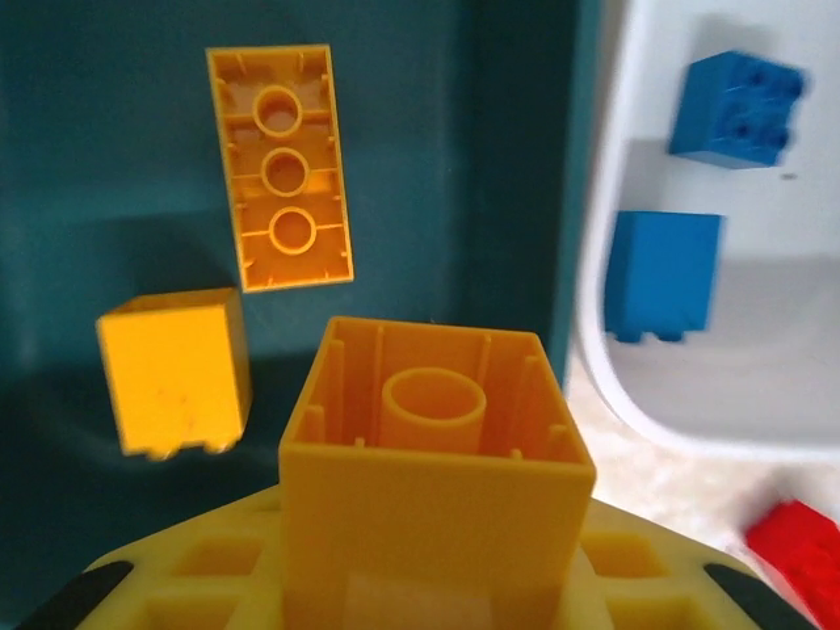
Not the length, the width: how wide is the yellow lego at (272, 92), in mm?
31 millimeters
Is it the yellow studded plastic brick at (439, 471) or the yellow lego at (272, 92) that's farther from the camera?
The yellow lego
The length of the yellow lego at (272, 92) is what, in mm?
64 millimeters
